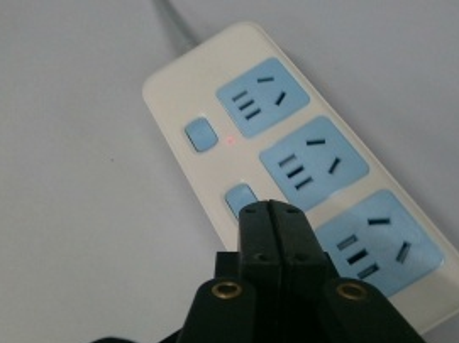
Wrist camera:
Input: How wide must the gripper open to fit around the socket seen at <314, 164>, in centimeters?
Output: 3.4 centimeters
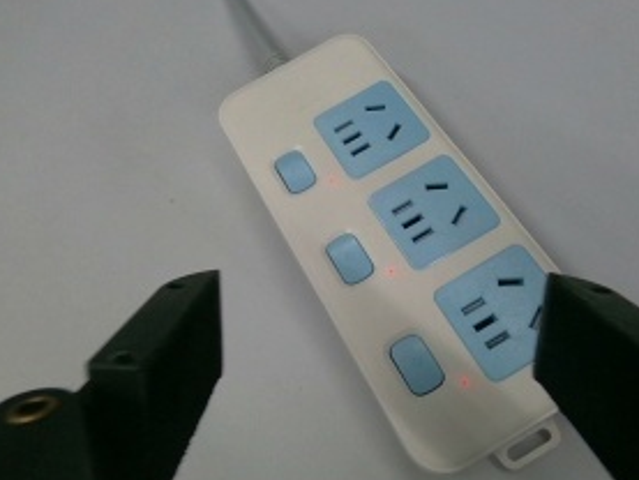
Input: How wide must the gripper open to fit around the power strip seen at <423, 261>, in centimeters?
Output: 6.9 centimeters
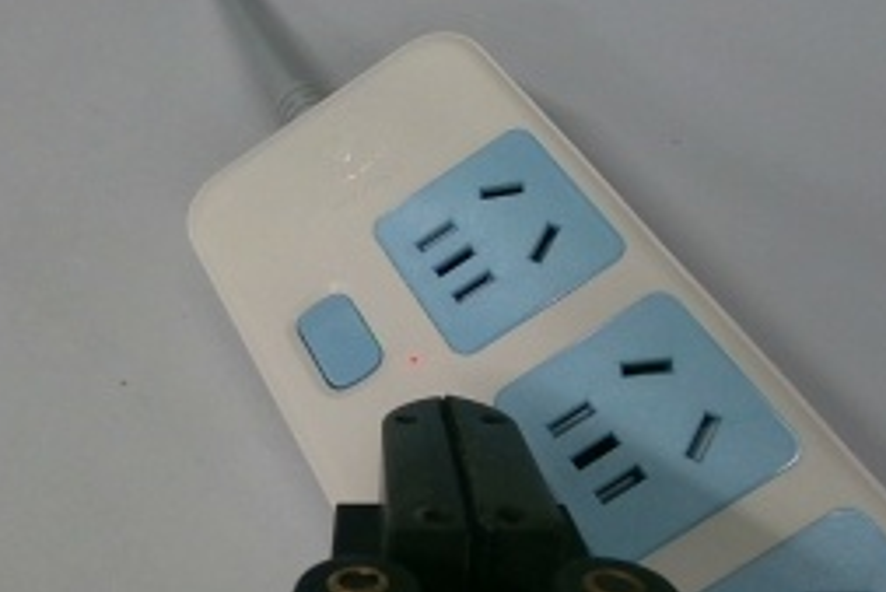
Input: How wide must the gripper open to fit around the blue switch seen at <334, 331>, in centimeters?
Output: 1.1 centimeters
